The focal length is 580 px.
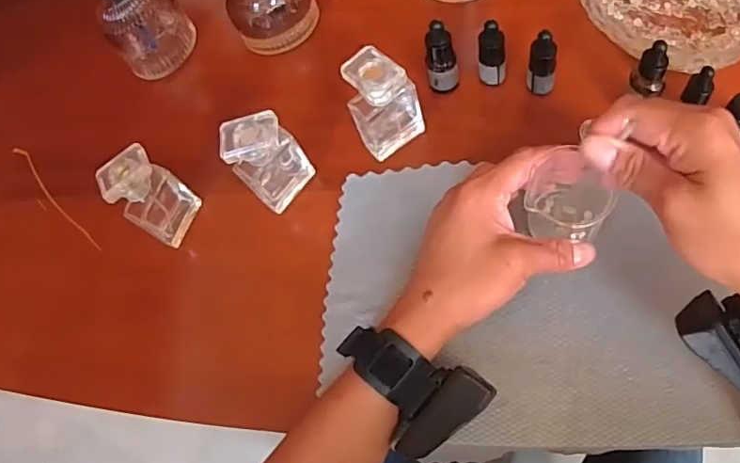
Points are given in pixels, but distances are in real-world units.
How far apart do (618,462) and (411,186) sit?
0.457m

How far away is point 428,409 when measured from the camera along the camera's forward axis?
1.182ft

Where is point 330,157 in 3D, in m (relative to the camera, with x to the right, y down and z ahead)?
(-0.033, -0.060, 0.476)

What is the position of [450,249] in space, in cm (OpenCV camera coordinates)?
(5.0, 1.1, 35.9)

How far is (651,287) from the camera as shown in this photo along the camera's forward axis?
0.386 m

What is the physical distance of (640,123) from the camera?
0.265 metres

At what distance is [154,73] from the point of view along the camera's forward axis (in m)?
0.545

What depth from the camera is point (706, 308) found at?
28.6 centimetres

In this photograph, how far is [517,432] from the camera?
37.2cm

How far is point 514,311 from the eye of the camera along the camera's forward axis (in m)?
0.402

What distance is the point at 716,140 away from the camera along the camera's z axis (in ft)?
0.780

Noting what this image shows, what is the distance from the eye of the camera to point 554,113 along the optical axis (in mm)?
452

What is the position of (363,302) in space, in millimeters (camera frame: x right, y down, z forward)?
(-5, 52, 425)
